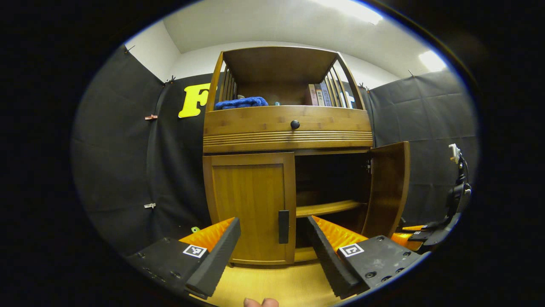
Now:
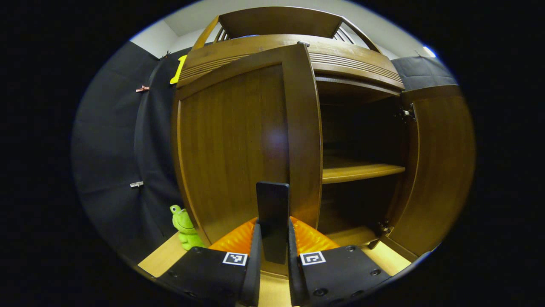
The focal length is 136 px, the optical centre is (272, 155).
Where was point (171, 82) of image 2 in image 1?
[179, 115]
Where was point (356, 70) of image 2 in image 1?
[332, 142]
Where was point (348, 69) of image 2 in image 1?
[325, 143]
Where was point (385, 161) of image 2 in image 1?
[353, 198]
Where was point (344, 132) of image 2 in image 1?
[327, 171]
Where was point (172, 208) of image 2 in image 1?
[193, 229]
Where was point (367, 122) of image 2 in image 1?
[344, 165]
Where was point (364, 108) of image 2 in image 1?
[343, 154]
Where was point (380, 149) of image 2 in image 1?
[351, 187]
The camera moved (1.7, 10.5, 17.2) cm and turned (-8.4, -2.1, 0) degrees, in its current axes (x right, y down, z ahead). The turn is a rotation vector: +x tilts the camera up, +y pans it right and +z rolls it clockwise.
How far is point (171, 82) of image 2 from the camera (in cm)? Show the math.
Match in image 1: (179, 115)
Lens distortion: too large to triangulate
Depth ≈ 57.8 cm
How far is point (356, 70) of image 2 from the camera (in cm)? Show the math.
Match in image 1: (332, 142)
Lens distortion: too large to triangulate
Depth ≈ 19.3 cm
